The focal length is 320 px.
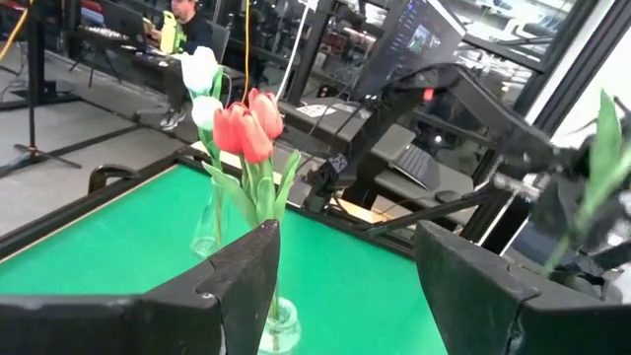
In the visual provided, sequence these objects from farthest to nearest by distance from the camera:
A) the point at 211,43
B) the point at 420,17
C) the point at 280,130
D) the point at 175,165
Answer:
the point at 211,43 > the point at 420,17 > the point at 175,165 > the point at 280,130

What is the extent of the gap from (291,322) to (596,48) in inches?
26.82

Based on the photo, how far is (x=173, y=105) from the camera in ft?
8.754

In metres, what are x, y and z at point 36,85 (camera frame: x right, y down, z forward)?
(-2.024, -0.684, 2.272)

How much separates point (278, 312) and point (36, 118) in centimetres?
281.6

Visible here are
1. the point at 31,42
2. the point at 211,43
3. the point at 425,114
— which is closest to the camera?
the point at 31,42

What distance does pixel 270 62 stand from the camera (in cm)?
339.0

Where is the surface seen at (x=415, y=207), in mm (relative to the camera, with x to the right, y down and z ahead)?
(305, 85, 1003)

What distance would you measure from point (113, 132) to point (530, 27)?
386.9 cm

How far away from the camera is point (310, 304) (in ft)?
1.775

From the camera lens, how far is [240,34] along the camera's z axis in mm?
3260

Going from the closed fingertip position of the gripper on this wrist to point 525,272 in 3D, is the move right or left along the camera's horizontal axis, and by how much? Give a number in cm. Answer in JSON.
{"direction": "right", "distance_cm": 3.5}

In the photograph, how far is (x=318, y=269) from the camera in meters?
0.631

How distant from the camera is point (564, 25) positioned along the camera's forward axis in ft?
9.738

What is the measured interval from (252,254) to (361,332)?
0.512 metres

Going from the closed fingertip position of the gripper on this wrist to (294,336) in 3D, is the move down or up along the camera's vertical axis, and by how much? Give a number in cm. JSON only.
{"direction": "down", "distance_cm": 16.6}

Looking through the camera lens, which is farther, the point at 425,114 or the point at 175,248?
the point at 425,114

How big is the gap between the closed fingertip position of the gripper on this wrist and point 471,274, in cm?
4.4

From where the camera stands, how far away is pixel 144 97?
3.335m

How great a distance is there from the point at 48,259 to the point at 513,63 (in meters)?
3.778

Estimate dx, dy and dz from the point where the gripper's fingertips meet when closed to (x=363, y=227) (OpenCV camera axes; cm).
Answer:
(10.2, 9.8, 69.3)

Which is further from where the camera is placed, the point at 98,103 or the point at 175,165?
the point at 98,103

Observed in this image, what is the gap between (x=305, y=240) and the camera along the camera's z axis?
2.306 ft

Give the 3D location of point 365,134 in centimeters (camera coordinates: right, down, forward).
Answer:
(9.9, -9.8, 68.0)

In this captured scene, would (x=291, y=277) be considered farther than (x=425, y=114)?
No

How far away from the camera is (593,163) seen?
1.203ft

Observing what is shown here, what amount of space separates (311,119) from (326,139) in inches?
3.58
